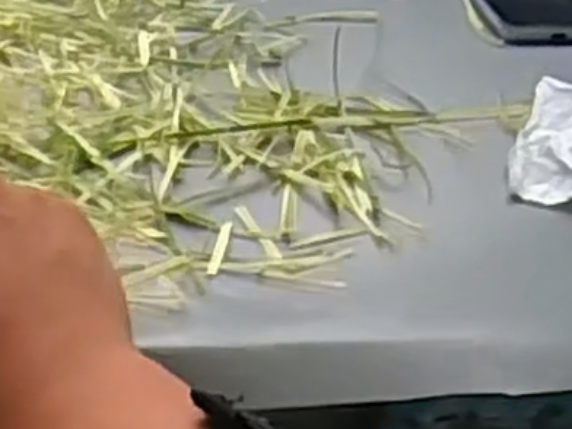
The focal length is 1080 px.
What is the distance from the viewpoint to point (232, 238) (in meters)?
0.479

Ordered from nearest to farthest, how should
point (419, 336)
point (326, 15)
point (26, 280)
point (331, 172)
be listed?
point (26, 280) → point (419, 336) → point (331, 172) → point (326, 15)

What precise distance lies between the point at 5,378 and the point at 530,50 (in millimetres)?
414

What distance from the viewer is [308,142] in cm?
54.1

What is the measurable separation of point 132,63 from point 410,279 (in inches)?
8.10

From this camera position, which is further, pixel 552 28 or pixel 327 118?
pixel 552 28

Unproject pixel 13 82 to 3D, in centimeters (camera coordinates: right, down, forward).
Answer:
(-14.1, -6.9, 54.9)

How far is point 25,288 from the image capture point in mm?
365

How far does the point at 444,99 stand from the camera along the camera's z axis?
591mm

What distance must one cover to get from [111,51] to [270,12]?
0.378 ft

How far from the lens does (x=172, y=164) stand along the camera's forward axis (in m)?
0.514

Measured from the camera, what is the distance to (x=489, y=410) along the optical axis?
5.173 feet

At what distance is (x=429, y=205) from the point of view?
524 millimetres

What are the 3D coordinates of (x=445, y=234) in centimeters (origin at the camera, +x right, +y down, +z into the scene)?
(7.4, 0.9, 50.5)

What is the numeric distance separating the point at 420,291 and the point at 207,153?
126 mm

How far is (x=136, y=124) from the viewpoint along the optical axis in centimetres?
53.2

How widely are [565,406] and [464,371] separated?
1.229m

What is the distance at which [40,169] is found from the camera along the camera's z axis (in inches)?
19.53

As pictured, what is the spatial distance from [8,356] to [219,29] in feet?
1.042

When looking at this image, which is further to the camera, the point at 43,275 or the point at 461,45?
the point at 461,45

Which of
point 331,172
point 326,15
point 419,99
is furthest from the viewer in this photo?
point 326,15

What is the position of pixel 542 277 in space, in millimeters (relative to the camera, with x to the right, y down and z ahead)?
(114, 28, 489)

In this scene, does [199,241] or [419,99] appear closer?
[199,241]
